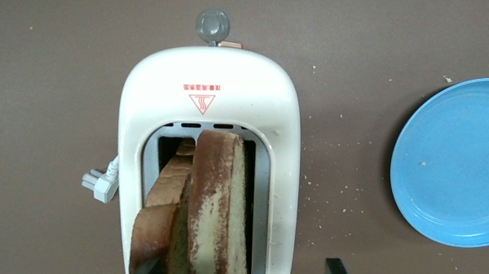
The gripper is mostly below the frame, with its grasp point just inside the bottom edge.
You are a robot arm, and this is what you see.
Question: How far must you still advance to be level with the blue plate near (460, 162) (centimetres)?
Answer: 21.2 cm from the fingertips.

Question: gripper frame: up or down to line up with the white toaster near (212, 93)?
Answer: Move the gripper up.

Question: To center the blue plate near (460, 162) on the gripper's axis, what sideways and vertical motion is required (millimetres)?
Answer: You'd move 244 mm right and 28 mm up.

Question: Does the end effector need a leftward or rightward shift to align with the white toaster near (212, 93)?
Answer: That's left.

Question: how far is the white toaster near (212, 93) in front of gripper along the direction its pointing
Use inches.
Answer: 1.9 in along the approach axis.

